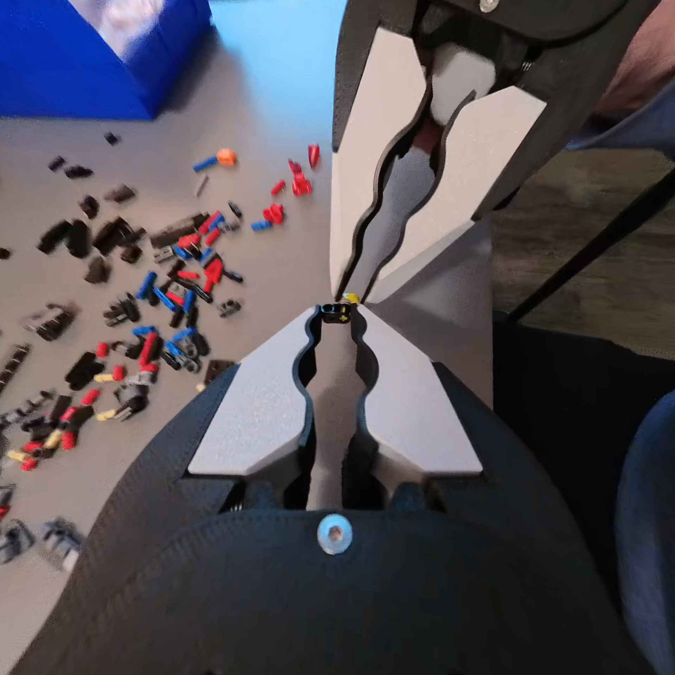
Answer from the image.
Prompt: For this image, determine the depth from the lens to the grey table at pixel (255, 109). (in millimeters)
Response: Depth: 278 mm.

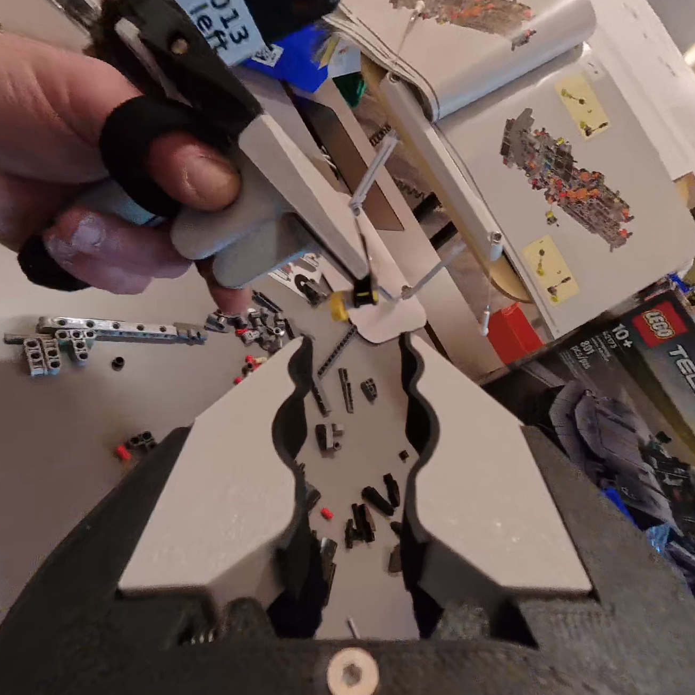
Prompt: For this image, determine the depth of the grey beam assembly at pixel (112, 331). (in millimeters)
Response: Depth: 307 mm.

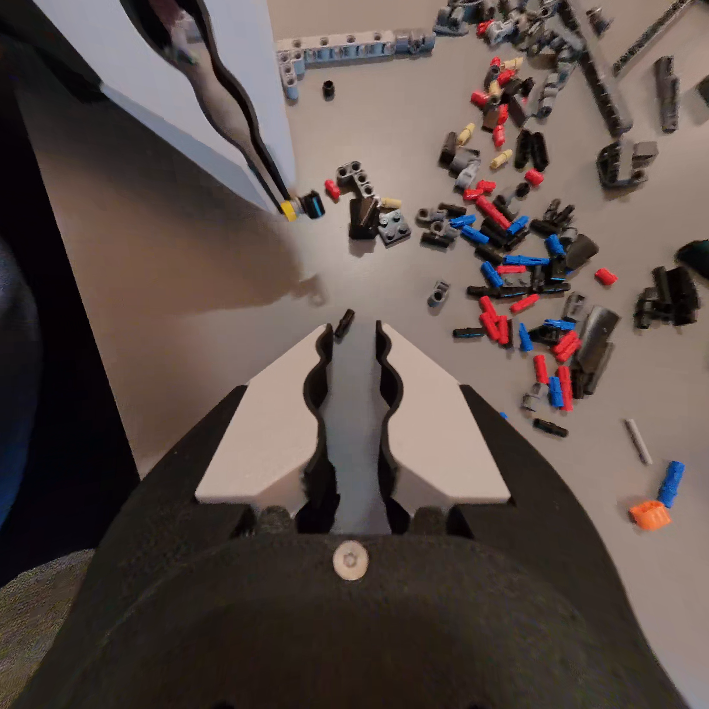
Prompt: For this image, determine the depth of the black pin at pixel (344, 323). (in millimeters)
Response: Depth: 156 mm.

